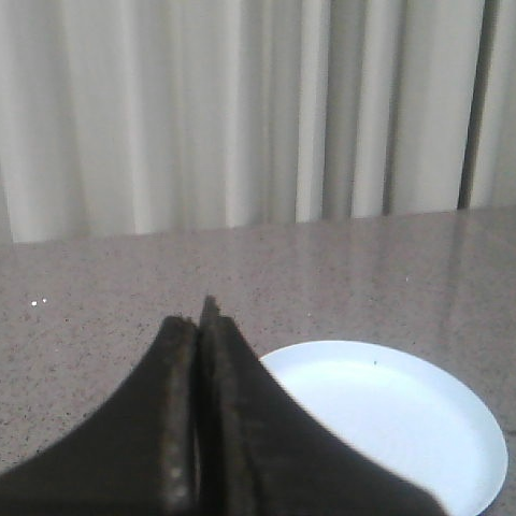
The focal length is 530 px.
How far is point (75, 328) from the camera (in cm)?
53.4
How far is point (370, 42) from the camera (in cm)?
70.4
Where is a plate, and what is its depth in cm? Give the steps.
Location: (389, 403)
Edge pixels: (303, 343), (502, 481)
Size in pixels = sqrt((502 - 303)^2 + (481 - 343)^2) = 242 px
True size ≈ 17.4 cm
Distance = focal length * true size / size in pixels = 530 * 17.4 / 242 = 38.1 cm
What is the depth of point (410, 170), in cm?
79.2
